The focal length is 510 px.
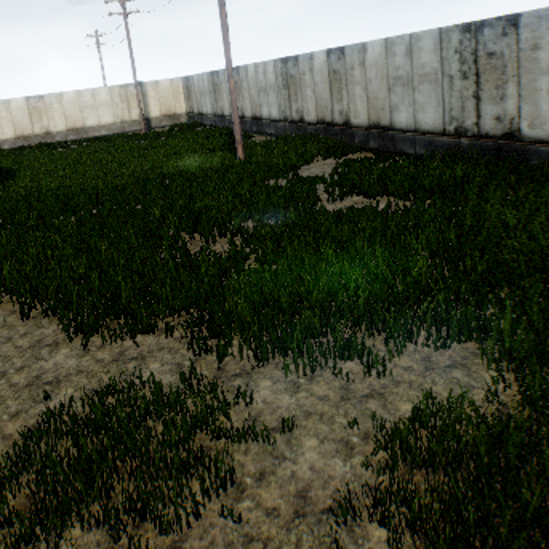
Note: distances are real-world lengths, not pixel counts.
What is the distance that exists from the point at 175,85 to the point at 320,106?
73.1 feet

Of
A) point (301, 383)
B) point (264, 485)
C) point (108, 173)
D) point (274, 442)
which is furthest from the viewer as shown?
point (108, 173)

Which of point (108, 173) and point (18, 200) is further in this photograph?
point (108, 173)

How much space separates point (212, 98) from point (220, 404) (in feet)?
99.5

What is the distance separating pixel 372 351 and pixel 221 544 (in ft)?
7.99

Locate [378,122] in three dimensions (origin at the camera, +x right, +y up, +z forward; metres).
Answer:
(3.48, 5.19, 17.07)

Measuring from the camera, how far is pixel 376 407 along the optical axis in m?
5.23

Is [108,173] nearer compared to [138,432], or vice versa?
[138,432]

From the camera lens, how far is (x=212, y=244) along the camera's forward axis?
10.3 meters

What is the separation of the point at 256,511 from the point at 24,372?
144 inches

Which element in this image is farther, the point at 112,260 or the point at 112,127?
the point at 112,127

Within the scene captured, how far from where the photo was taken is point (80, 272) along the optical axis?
8.70 m

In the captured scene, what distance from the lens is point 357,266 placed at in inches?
304

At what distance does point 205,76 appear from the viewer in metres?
32.7

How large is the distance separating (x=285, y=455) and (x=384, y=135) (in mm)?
14109

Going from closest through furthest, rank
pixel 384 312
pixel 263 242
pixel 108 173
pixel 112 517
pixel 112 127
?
pixel 112 517 → pixel 384 312 → pixel 263 242 → pixel 108 173 → pixel 112 127

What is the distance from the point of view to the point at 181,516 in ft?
13.3

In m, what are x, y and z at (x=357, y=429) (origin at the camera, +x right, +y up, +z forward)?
(0.70, -1.32, 4.92)

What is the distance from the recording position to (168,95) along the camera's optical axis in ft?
126

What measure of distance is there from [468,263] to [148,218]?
276 inches

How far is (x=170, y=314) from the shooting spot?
7.37 m

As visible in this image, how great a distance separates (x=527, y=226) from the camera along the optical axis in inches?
328

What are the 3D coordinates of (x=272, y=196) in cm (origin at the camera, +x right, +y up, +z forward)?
(-6, 179, 1133)
